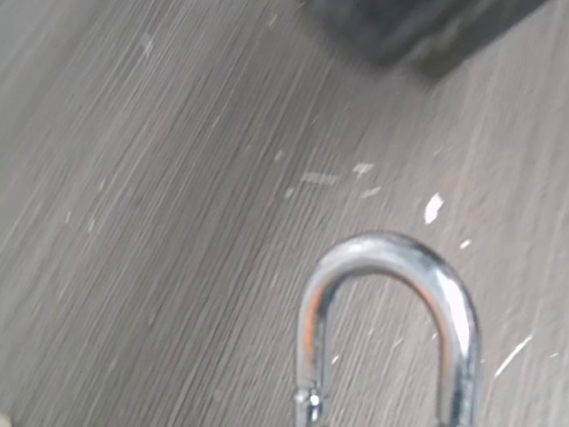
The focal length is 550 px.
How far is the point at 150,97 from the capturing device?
0.324 m

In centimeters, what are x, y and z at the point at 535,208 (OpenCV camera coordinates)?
(11.5, -0.2, 23.9)

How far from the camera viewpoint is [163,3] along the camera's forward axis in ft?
1.185

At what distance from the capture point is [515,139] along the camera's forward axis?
259 millimetres

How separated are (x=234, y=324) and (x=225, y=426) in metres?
0.042

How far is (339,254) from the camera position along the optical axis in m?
0.088

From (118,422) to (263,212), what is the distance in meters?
0.108

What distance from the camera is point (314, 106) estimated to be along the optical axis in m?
0.296

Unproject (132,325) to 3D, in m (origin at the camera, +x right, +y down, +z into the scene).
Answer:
(-0.066, 0.048, 0.256)

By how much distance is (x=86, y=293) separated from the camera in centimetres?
27.0

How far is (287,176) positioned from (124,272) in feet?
0.289

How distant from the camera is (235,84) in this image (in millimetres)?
315

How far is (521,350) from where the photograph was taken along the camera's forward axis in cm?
20.9

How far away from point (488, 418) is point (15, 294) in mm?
223

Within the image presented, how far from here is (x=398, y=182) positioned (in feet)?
0.856

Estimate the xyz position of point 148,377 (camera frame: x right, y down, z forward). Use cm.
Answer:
(-5.7, 6.7, 24.1)
